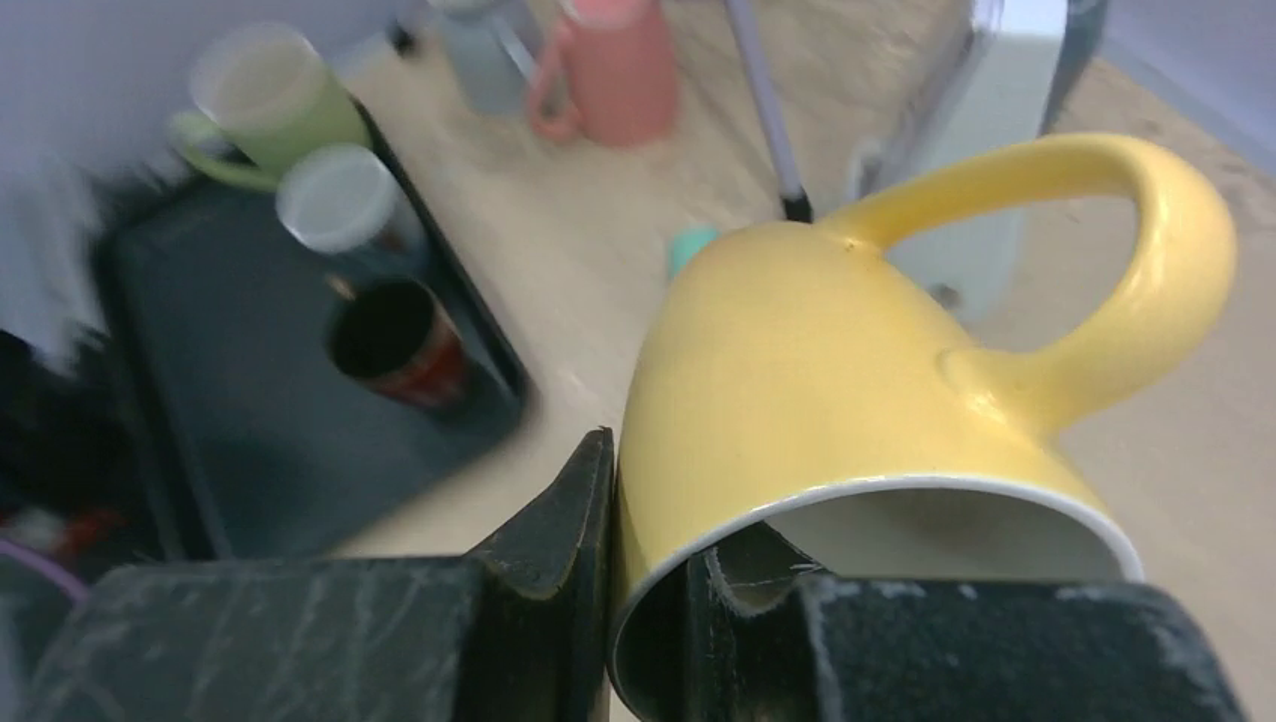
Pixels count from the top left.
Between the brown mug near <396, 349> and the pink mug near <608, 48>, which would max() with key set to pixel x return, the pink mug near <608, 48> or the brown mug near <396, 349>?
The pink mug
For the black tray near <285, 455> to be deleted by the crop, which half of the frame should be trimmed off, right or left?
Left
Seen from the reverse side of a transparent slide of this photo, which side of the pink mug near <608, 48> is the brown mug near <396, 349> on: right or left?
Right
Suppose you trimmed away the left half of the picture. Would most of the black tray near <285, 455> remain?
No
